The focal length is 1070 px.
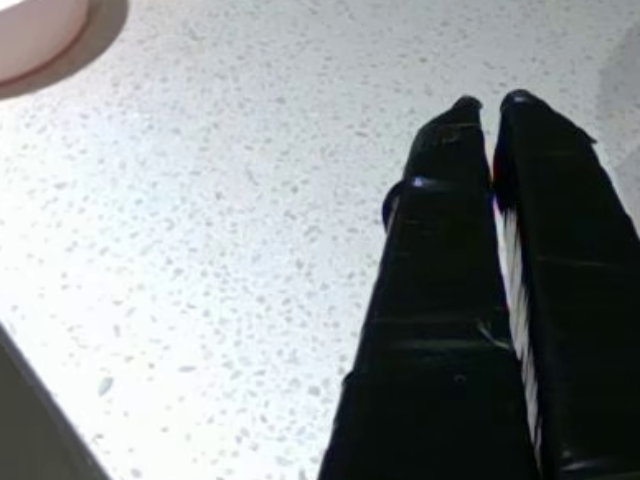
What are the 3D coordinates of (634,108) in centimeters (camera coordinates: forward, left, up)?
(44.5, -13.6, 5.6)

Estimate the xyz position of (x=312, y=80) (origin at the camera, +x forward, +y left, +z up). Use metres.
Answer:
(0.480, 0.003, 0.072)

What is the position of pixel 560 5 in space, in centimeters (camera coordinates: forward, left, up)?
(50.0, -11.6, 11.3)

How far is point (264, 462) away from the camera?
13.88 inches

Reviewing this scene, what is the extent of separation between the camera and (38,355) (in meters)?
0.393

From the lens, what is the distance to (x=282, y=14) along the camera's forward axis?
517 mm

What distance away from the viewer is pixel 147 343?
390 mm

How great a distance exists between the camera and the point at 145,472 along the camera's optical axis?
14.03 inches

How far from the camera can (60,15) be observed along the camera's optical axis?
49.1cm

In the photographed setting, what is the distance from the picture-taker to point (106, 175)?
451mm

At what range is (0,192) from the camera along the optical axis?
1.483ft

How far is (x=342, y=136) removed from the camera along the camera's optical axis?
17.85 inches

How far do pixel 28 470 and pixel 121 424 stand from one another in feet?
1.238
